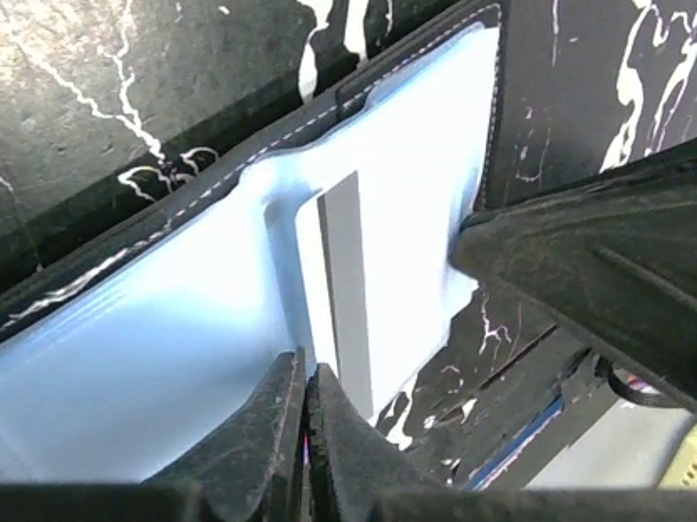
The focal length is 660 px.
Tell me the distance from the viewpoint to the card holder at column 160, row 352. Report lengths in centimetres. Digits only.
12.6
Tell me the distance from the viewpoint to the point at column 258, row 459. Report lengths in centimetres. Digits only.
8.5
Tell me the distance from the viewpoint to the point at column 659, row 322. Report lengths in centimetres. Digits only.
16.7
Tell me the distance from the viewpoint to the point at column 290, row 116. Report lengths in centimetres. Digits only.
13.3
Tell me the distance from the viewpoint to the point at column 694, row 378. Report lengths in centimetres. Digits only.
16.8
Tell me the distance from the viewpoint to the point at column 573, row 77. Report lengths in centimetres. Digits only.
21.5
